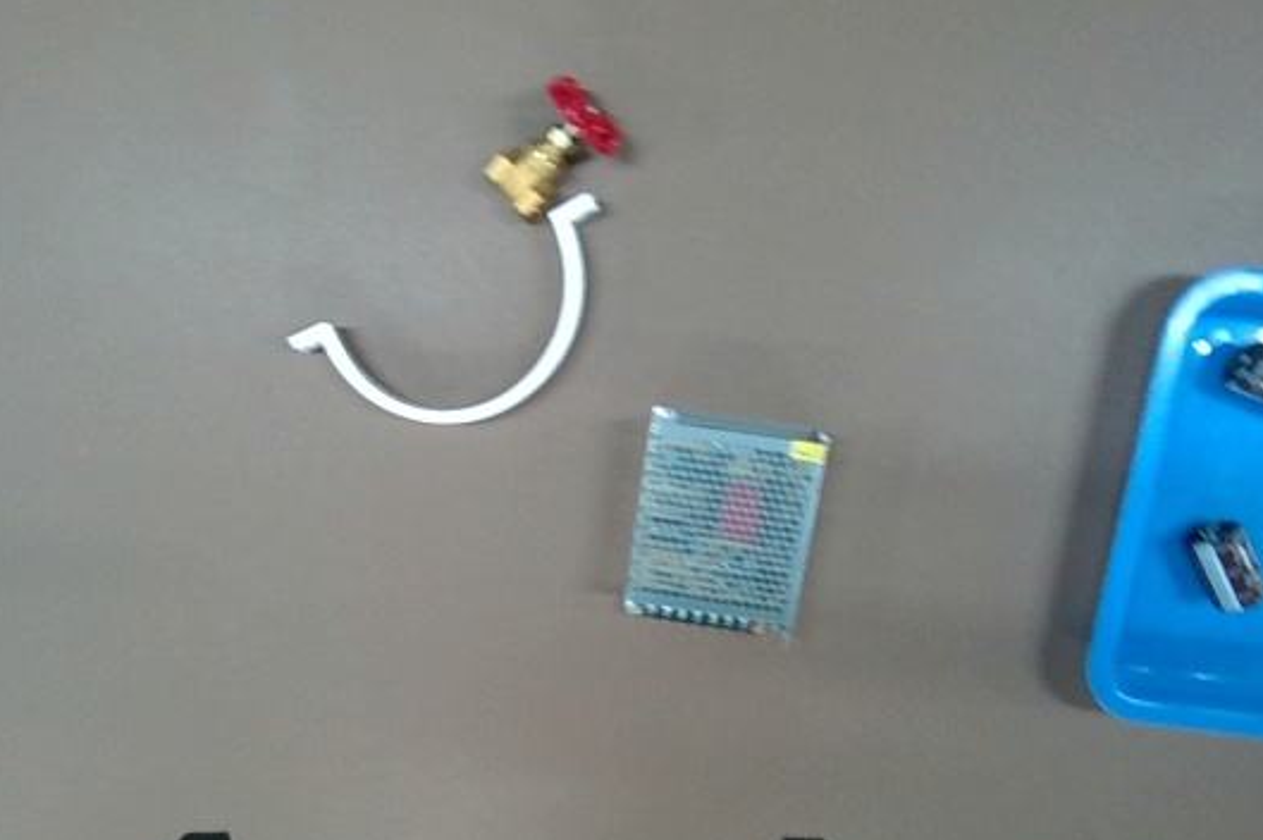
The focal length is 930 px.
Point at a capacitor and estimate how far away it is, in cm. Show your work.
Position in the image: (1225, 566)
Edge pixels: (1210, 523), (1249, 608)
Apparent span = √((1249 - 1210)² + (608 - 523)²) = 94 px
True span ≈ 5.4 cm
Depth = focal length × true span / apparent span = 930 × 5.4 / 94 = 53.4 cm
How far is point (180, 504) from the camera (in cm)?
60.2
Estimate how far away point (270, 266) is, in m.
0.565
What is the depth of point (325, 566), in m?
0.603
